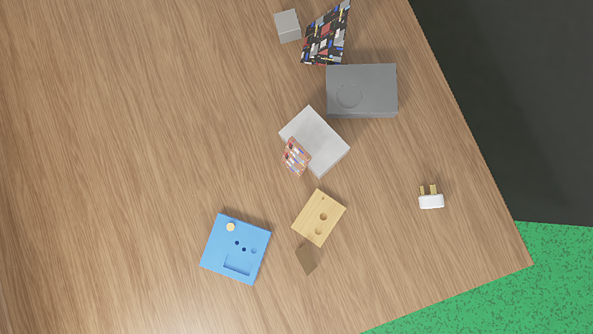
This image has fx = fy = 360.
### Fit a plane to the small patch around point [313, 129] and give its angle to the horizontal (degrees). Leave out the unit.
0

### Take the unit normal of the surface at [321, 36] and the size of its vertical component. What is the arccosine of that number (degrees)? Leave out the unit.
58

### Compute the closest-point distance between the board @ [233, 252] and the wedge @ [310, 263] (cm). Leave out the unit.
5

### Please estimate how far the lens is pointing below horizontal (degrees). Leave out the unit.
83

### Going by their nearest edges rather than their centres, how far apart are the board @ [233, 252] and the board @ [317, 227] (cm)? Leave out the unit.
4

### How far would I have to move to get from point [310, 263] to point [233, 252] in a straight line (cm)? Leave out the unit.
14

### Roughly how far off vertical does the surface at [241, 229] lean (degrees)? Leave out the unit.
90

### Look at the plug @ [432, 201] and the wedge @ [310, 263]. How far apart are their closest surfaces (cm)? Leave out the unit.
21

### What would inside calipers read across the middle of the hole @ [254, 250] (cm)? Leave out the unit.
1

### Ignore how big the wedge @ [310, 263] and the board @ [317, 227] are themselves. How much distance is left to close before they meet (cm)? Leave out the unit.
1

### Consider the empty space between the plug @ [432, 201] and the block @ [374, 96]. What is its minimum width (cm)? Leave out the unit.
14

